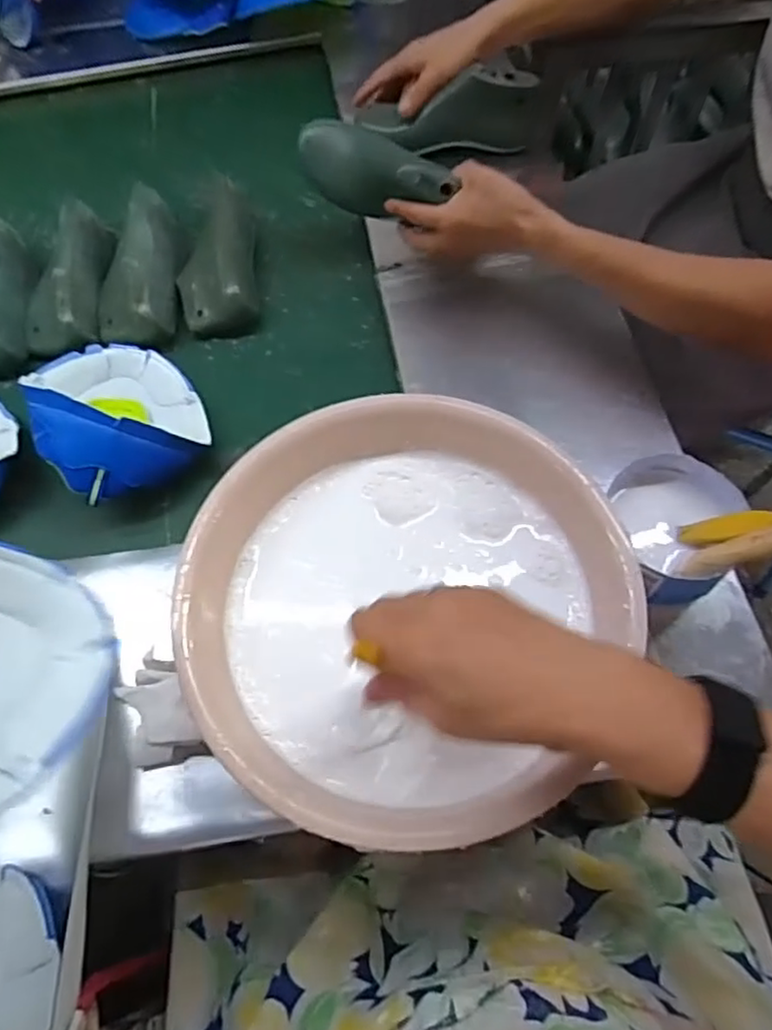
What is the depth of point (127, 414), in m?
0.596
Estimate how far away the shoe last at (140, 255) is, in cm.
76.6
